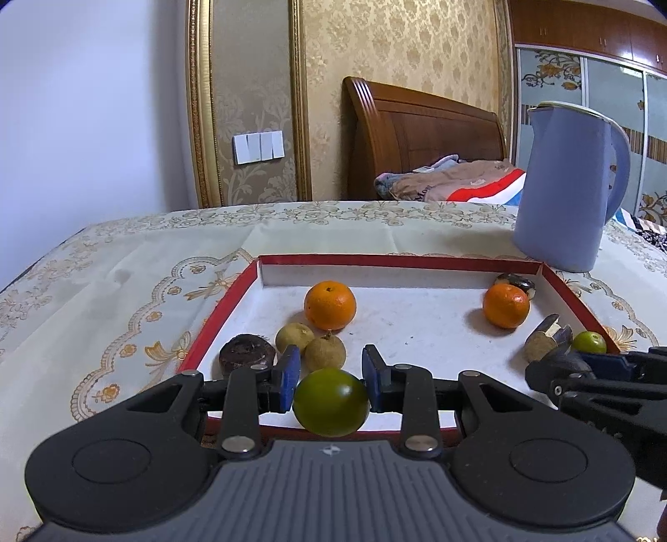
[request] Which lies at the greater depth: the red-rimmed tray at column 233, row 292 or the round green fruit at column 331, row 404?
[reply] The red-rimmed tray.
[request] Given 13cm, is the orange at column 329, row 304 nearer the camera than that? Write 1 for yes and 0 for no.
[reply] 0
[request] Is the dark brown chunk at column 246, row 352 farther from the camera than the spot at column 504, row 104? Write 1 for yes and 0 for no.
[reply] 0
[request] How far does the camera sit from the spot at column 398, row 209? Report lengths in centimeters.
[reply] 55.7cm.
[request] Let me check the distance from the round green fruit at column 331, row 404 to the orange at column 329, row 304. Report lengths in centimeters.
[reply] 13.3cm.
